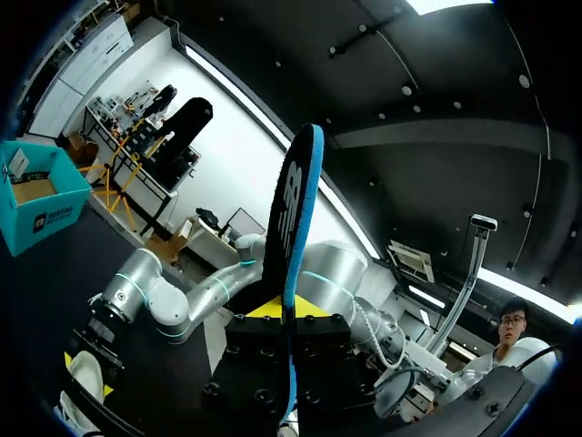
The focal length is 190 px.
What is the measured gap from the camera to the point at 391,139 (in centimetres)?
192.9

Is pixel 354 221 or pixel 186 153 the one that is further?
pixel 354 221

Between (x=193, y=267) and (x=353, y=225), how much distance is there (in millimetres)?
3191

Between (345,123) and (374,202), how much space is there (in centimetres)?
184.0

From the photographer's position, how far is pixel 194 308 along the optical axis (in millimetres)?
431

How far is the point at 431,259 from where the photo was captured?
2.61 metres

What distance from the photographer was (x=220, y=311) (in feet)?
7.42

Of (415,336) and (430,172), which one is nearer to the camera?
(430,172)

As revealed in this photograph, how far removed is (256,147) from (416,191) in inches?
108.94

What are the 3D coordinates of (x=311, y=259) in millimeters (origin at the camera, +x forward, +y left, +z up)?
(377, -44, -73)

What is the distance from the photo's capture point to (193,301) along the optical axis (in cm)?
44.4

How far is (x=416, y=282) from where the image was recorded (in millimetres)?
3931

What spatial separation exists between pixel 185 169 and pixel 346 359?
2.78 metres

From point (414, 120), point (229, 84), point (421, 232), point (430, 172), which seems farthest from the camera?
point (421, 232)

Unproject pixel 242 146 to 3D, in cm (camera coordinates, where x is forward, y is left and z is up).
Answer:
(292.4, 77.5, 126.6)

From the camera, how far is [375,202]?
3.74 meters

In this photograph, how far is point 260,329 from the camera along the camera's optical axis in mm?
73
